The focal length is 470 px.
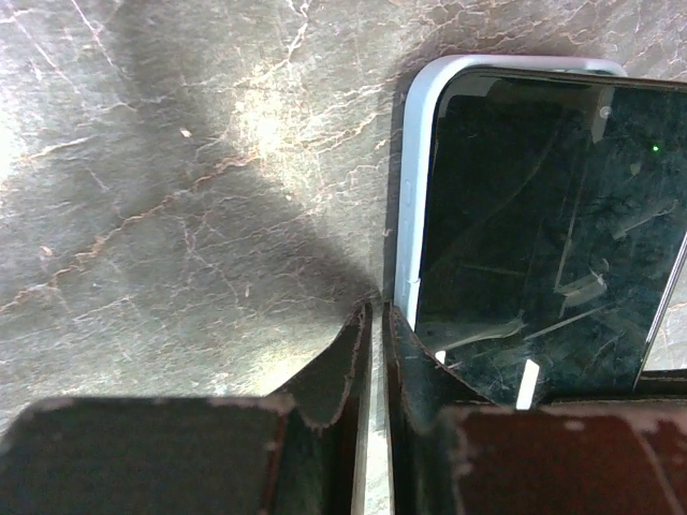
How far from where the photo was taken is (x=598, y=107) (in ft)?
0.39

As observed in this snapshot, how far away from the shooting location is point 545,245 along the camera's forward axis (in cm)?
13.5

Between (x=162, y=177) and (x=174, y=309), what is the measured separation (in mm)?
35

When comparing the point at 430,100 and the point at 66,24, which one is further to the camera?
the point at 430,100

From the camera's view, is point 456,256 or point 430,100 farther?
point 456,256

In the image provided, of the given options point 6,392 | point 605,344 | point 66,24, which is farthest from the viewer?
point 605,344

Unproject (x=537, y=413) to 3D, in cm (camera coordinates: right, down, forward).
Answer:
(1.4, 1.1, 3.2)

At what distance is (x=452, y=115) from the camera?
0.12 meters

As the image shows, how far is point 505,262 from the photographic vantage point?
0.14 m

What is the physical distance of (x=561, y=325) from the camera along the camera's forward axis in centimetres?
14.3

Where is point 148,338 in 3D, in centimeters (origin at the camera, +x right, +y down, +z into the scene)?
(-5.0, 2.1, 12.5)

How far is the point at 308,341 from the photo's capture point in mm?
147

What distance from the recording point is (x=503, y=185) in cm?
12.9

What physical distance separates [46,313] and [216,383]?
0.05m

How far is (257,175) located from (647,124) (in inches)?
4.11

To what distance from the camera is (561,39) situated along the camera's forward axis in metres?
0.14

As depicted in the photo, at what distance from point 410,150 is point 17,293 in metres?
0.10

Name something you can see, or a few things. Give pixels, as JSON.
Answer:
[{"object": "glossy black glass-fronted phone", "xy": [565, 236]}]
